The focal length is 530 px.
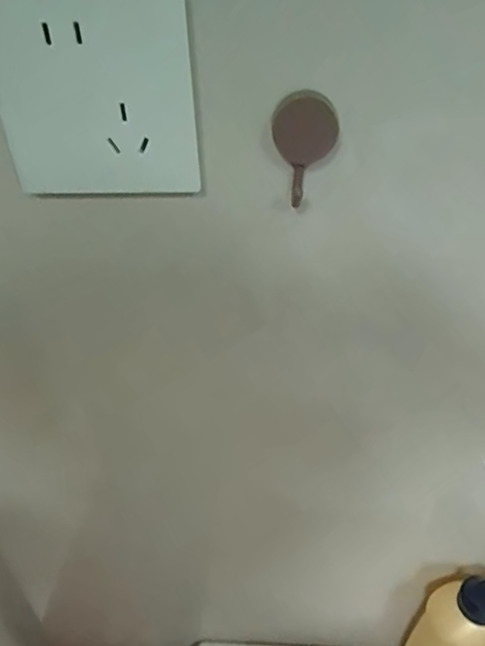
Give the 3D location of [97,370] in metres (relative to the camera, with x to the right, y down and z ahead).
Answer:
(-0.097, 0.032, 0.356)

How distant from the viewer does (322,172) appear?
249 millimetres

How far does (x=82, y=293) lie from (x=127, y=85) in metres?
0.13

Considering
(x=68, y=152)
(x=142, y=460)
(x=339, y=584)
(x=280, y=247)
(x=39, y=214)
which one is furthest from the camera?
(x=339, y=584)

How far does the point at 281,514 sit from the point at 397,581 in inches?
4.73

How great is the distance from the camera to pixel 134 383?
36.7 cm

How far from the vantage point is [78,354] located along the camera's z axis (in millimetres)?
345

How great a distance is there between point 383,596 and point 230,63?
1.509ft

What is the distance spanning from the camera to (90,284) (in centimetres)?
30.5

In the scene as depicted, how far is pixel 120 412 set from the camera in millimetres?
383

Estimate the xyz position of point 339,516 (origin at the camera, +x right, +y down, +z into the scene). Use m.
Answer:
(0.085, 0.170, 0.462)

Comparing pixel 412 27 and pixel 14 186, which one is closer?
pixel 14 186

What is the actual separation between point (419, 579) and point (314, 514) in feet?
0.36

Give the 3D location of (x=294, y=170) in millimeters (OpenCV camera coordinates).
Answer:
(24, -70, 246)

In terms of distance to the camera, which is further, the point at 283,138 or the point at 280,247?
the point at 280,247

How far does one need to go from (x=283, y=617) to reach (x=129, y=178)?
0.45 metres

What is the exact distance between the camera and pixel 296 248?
29.1 centimetres

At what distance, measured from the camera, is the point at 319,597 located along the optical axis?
19.64 inches

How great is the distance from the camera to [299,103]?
0.724ft

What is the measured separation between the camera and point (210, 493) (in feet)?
1.50

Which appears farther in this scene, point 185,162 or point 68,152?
point 185,162

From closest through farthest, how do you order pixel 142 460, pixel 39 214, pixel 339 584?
pixel 39 214 → pixel 142 460 → pixel 339 584

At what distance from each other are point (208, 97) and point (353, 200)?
9.0 centimetres
